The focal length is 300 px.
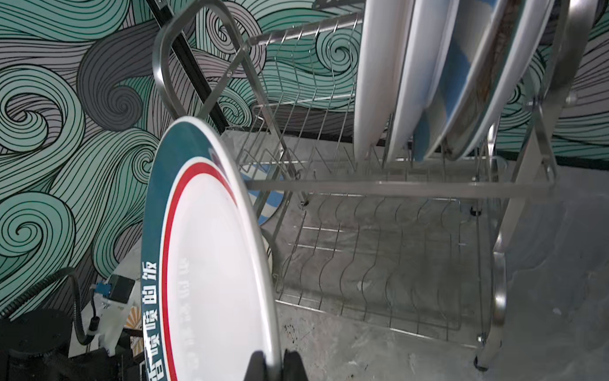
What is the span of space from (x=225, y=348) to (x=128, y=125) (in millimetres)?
733

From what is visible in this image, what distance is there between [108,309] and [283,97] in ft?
1.955

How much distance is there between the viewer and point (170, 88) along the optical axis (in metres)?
0.293

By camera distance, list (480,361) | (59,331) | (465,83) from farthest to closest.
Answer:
(480,361) > (59,331) > (465,83)

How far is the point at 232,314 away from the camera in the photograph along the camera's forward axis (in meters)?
0.141

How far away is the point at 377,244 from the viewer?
54.7 cm

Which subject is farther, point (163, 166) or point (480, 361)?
point (480, 361)

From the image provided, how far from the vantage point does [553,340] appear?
40.5 cm

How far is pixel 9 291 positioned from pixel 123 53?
543 mm

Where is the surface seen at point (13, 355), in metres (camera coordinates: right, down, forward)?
(-0.282, 0.149, 0.258)

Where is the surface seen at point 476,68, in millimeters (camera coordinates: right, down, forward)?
(86, -58, 163)

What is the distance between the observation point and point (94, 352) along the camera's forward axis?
13.74 inches

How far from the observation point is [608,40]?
1.508 feet

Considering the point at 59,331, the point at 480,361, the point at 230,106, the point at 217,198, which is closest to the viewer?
the point at 217,198

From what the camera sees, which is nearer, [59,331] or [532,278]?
[59,331]

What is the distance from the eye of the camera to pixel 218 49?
2.499ft

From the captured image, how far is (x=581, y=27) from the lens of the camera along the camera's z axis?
0.181 m

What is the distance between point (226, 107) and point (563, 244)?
824 millimetres

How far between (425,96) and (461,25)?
0.038 meters

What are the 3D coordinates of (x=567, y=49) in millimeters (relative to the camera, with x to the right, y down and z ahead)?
(148, -75, 188)

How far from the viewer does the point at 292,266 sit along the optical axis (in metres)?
0.561

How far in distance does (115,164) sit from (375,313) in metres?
0.662

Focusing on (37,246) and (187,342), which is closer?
(187,342)
